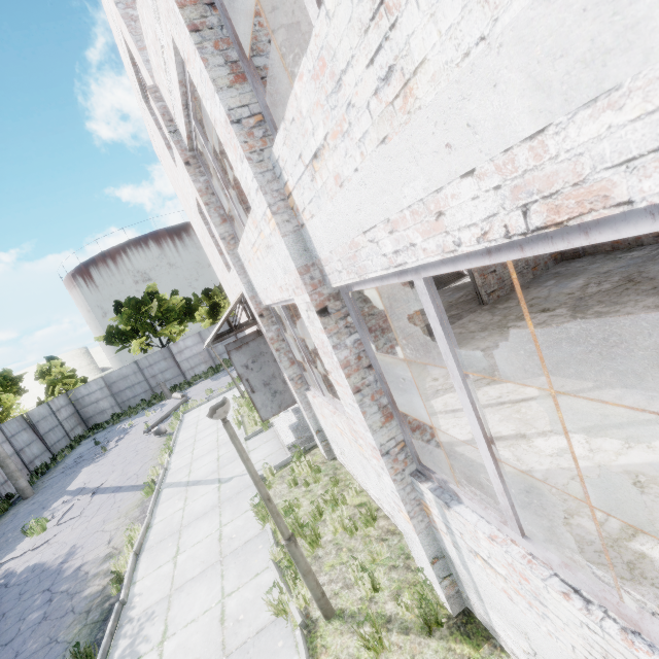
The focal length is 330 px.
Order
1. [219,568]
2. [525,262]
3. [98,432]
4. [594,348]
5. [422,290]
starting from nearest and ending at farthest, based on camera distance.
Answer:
[422,290] < [594,348] < [219,568] < [525,262] < [98,432]

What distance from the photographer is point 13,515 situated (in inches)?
581

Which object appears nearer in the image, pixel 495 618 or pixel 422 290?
pixel 422 290

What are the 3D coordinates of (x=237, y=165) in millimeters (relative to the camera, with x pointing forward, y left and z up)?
(3291, 920, 1640)

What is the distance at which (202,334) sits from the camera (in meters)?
31.2

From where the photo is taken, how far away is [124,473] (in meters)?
13.8

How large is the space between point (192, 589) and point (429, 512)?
17.0 feet

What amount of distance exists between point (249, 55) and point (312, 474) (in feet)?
25.3

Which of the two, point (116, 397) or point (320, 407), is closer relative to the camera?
point (320, 407)

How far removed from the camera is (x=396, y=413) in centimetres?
342

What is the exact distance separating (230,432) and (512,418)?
13.1 feet

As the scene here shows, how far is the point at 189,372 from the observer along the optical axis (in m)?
31.0

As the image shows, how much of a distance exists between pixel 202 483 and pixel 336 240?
9.82 m

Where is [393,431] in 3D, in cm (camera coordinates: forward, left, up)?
(352, -69, -110)

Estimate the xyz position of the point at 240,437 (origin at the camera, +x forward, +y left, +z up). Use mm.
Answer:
(12070, 3263, -3942)

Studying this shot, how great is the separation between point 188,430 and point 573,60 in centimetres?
1731

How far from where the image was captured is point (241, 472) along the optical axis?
31.1ft

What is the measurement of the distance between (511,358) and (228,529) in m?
7.00

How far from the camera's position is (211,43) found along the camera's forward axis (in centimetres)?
281

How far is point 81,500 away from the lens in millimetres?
12578

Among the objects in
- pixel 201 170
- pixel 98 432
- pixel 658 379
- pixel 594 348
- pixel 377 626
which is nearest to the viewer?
pixel 377 626

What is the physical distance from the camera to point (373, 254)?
2.15 m
